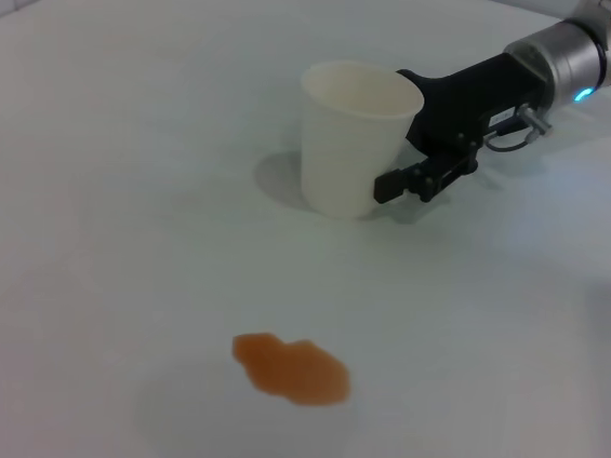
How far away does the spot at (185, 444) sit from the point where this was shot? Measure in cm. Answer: 28.1 centimeters
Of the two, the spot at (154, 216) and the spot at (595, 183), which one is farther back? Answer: the spot at (595, 183)
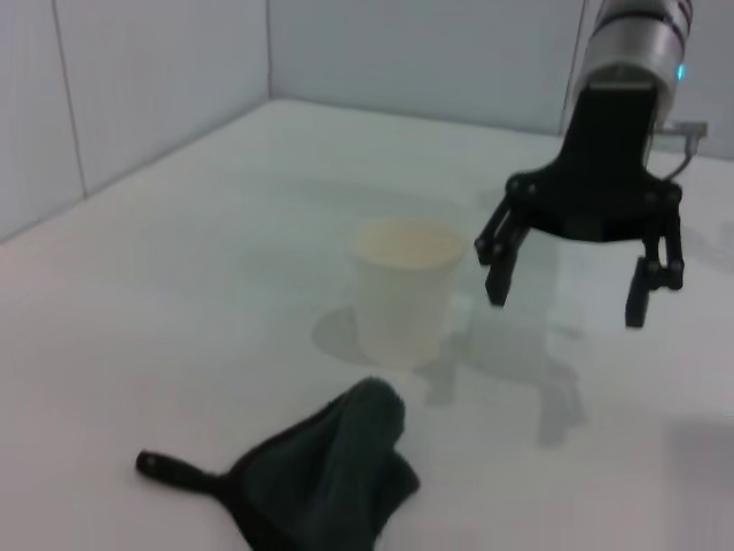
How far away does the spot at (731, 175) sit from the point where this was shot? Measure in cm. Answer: 78.0 centimeters
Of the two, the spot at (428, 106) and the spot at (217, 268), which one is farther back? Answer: the spot at (428, 106)
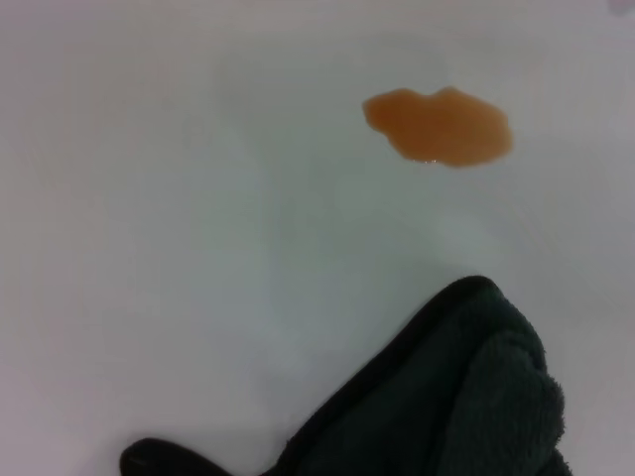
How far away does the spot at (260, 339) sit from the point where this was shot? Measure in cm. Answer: 22.4 centimeters
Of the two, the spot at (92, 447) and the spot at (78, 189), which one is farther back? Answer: the spot at (78, 189)
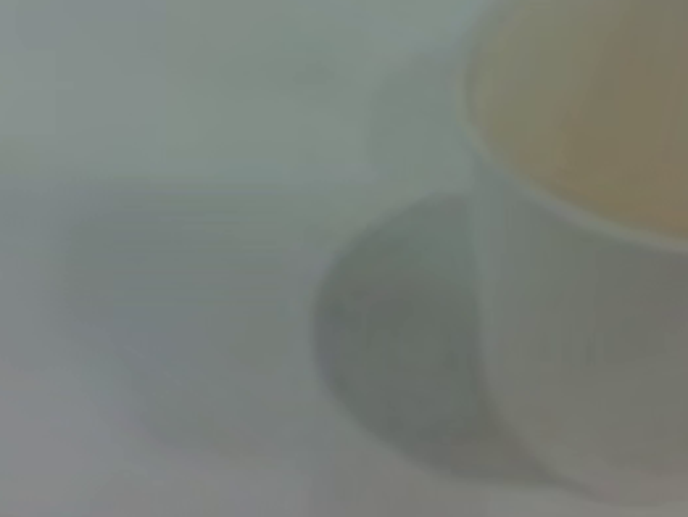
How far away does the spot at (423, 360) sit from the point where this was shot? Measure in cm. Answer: 32.0 centimeters
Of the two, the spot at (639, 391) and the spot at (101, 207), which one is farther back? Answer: the spot at (101, 207)
